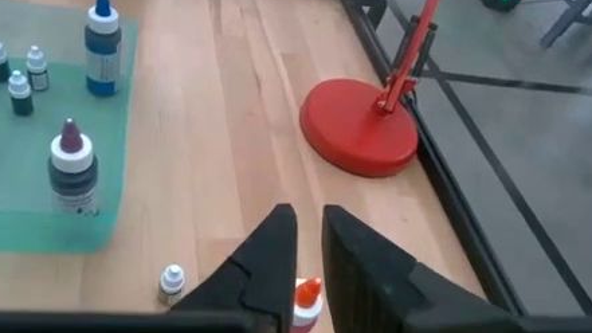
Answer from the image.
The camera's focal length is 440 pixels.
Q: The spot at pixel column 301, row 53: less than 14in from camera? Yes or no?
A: No.
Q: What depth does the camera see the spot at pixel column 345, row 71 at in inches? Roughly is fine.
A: It's 25in away.
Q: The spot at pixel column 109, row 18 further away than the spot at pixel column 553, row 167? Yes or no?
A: No.
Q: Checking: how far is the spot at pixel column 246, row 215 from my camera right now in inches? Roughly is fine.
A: Its depth is about 16in.
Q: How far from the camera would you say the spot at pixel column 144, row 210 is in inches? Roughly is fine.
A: 15in or so.
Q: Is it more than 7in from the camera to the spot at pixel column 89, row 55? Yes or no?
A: Yes.
